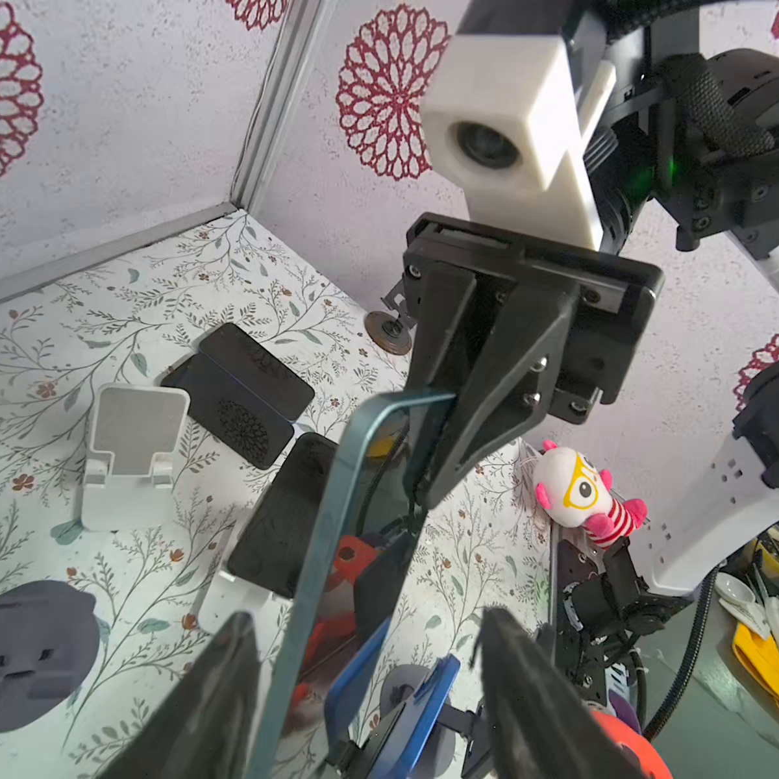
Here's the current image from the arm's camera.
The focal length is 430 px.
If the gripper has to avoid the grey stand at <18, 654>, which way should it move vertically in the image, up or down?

up

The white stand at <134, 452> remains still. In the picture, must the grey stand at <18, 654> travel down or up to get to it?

up

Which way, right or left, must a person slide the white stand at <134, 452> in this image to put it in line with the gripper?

right

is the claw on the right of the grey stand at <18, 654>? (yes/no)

yes

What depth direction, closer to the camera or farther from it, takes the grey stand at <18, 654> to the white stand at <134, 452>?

farther

